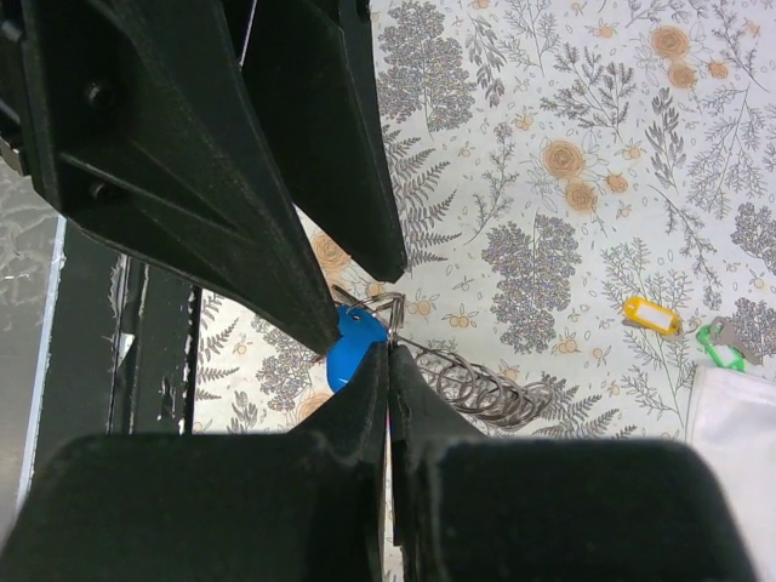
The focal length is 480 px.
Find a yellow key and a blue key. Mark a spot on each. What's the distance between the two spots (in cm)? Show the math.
Yellow key: at (648, 314), depth ≈ 41.6 cm
Blue key: at (361, 330), depth ≈ 15.3 cm
Difference in the image plane ≈ 23.6 cm
Depth difference = 41.6 - 15.3 = 26.3 cm
Distance = √(difference in the image plane² + depth difference²) = √(23.6² + 26.3²) = 35.3 cm
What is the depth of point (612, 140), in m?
0.46
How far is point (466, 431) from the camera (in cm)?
8.0
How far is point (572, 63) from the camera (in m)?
0.48
